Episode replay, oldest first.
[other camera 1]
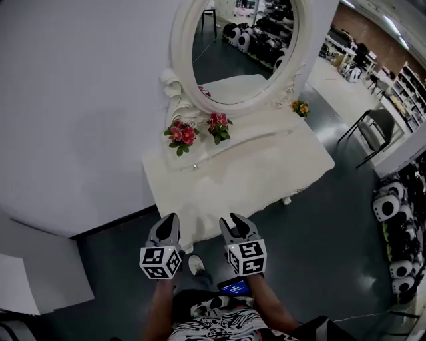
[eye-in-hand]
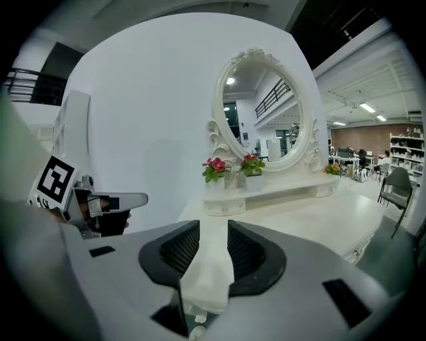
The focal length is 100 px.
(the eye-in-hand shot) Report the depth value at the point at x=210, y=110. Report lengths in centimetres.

46.5

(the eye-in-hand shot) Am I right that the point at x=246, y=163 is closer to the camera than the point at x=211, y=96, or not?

Yes.

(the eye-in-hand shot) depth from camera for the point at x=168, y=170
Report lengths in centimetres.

52.9

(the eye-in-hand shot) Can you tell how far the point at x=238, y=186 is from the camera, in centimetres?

45.6

